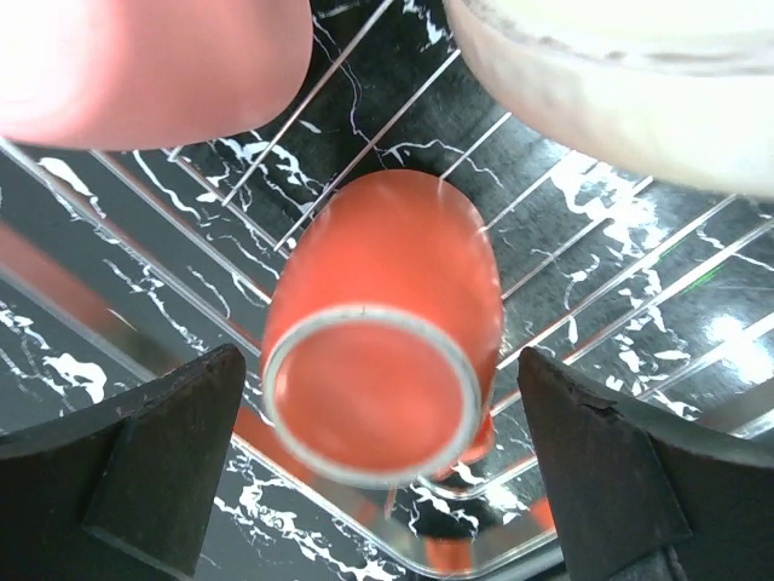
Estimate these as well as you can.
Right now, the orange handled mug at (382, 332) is 3.8 cm from the gripper tips.
